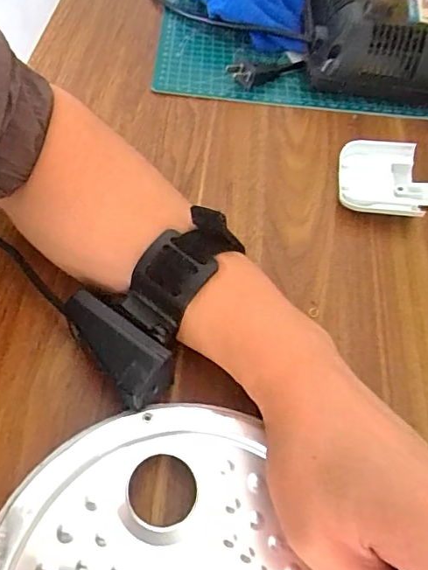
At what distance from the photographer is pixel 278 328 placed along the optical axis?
0.827ft

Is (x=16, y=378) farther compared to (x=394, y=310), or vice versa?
(x=394, y=310)

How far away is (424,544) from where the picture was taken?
0.610 feet

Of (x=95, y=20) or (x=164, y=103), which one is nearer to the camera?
(x=164, y=103)

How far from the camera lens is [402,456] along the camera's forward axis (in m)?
0.211

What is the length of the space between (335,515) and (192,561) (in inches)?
2.85

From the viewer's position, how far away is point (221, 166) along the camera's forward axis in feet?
1.290

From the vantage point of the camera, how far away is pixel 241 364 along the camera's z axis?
0.249 m

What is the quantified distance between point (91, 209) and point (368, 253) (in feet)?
0.653

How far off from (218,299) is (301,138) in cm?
22.9

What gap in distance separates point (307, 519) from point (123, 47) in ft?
1.441

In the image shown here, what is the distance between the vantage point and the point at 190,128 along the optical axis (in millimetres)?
416

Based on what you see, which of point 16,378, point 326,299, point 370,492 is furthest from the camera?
point 326,299

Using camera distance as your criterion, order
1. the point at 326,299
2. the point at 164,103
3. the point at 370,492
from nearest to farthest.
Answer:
1. the point at 370,492
2. the point at 326,299
3. the point at 164,103

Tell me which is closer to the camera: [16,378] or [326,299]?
[16,378]

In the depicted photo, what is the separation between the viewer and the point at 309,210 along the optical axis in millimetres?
376

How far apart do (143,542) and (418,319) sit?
0.218 meters

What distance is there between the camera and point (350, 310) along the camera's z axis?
33.3cm

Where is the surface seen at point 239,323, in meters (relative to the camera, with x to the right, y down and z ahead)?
(0.012, 0.019, 0.251)

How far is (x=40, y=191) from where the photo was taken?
284mm

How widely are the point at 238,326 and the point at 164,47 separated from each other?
34.5cm

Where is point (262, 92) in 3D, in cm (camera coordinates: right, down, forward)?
(4.3, -17.3, 44.5)

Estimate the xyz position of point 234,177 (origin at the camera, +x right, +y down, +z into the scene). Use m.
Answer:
(0.015, -0.083, 0.384)
